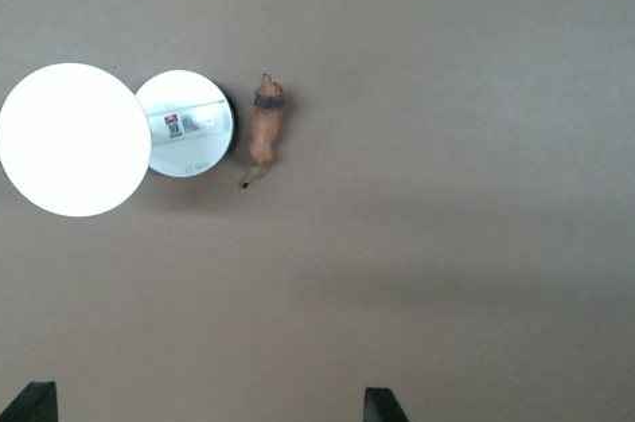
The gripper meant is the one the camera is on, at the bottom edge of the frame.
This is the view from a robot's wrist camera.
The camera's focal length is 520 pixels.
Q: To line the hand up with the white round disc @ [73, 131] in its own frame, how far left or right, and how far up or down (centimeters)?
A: left by 12.1 cm; up by 11.0 cm
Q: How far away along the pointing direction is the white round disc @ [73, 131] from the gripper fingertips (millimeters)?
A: 245 mm
